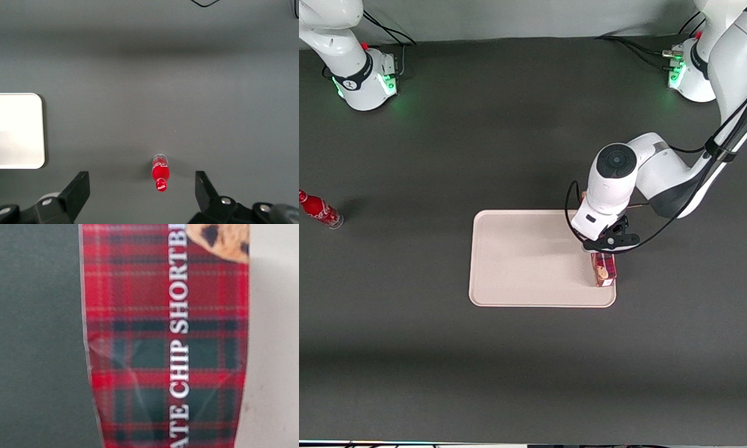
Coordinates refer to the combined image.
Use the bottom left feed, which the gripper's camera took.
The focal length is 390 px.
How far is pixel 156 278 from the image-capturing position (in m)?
0.07

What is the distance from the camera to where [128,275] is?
0.07 metres

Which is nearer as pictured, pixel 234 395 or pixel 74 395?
pixel 234 395

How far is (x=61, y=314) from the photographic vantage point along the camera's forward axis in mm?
215

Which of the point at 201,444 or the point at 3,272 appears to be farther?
the point at 3,272

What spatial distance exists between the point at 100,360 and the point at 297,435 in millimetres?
151

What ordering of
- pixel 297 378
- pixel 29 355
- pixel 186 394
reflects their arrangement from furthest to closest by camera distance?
pixel 29 355, pixel 297 378, pixel 186 394

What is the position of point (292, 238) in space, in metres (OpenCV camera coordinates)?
(0.073, -0.050, 0.198)

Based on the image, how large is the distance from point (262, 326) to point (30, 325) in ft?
0.39

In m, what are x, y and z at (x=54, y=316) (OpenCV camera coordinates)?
(-0.048, -0.009, 0.215)

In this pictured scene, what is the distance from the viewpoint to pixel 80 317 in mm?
214

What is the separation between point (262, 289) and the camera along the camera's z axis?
7.81 inches

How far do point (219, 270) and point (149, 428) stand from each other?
0.105ft

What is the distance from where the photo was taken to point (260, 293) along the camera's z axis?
0.651 feet

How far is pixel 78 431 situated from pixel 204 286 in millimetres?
156

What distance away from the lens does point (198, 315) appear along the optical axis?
73mm

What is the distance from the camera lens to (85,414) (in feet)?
0.69
